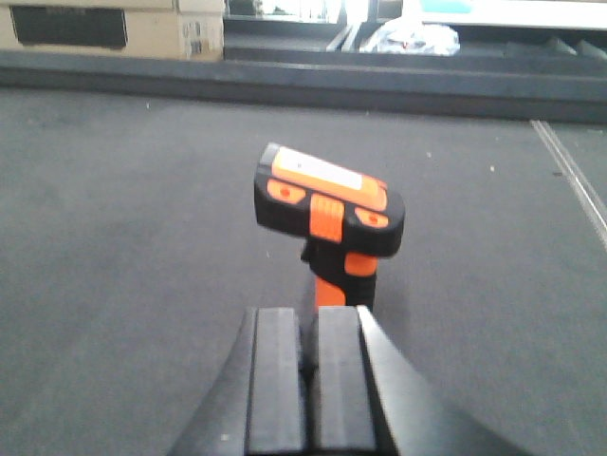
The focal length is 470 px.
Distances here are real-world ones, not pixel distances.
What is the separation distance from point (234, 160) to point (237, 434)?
2.229ft

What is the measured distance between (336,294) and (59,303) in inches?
11.46

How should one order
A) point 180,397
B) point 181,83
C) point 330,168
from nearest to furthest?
1. point 330,168
2. point 180,397
3. point 181,83

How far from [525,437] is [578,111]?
68.6 centimetres

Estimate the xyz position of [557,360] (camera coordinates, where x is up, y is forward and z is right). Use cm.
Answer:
(-12.5, 40.4, 21.6)

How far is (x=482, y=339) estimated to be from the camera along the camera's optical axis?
1.393 ft

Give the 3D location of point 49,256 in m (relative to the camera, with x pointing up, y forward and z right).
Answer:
(-0.048, 0.532, -0.285)

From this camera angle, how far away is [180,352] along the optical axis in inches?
16.28

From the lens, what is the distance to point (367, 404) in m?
0.085

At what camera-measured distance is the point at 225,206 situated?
0.621 m

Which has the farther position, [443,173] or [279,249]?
[443,173]

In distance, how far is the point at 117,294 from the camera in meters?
0.478

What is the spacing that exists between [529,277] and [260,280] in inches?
11.13

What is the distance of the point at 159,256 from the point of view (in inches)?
20.89

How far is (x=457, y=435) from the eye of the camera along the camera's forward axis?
7.1 cm

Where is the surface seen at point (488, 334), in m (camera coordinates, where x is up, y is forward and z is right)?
(-0.109, 0.429, 0.168)

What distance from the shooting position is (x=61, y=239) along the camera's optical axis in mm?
560

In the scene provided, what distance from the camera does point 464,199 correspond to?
2.075 ft

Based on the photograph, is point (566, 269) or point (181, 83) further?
point (181, 83)

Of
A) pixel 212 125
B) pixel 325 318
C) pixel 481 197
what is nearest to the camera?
pixel 325 318

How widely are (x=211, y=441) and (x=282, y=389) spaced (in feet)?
0.055

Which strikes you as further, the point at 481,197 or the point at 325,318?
the point at 481,197
